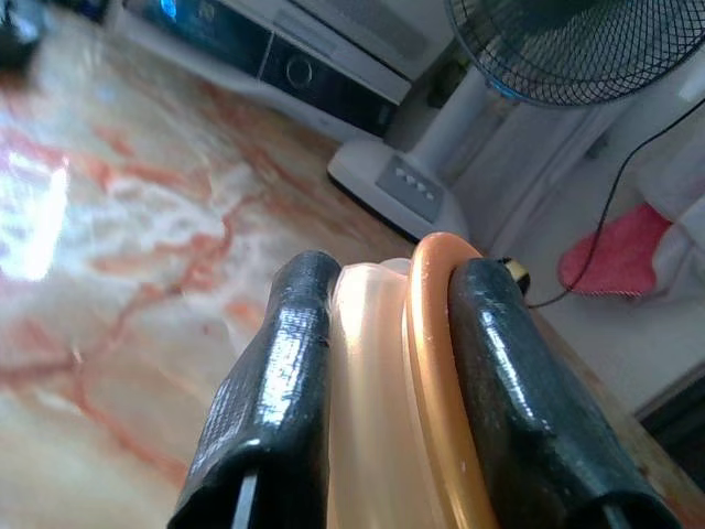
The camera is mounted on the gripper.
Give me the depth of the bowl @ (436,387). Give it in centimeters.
7.2 cm
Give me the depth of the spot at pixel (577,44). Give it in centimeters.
57.8 cm
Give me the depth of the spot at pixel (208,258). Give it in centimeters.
33.6 cm
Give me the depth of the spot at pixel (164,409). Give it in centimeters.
21.9 cm
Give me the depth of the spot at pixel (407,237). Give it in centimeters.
63.5 cm
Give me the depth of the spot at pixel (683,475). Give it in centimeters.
55.3 cm
